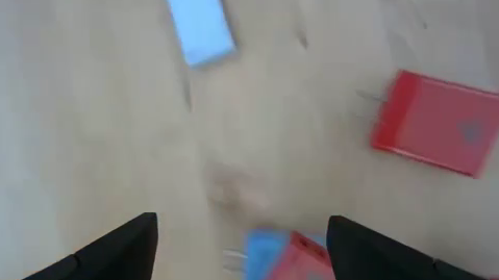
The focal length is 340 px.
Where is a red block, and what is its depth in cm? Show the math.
Position in the image: (441, 122)
Edge pixels: (429, 163), (453, 82)
Apparent size = sqrt((453 - 429)^2 + (163 - 82)^2) = 84 px
Real size ≈ 4.4 cm
Distance from the camera = focal length * real size / apparent size = 340 * 4.4 / 84 = 17.8 cm
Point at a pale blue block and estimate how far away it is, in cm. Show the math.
Position in the image: (198, 21)
Edge pixels: (174, 25), (223, 10)
Apparent size = sqrt((223 - 174)^2 + (25 - 10)^2) = 51 px
Real size ≈ 3.5 cm
Distance from the camera = focal length * real size / apparent size = 340 * 3.5 / 51 = 23.3 cm
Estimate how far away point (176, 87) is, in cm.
25.4
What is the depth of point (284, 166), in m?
0.233
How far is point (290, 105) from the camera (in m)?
0.230
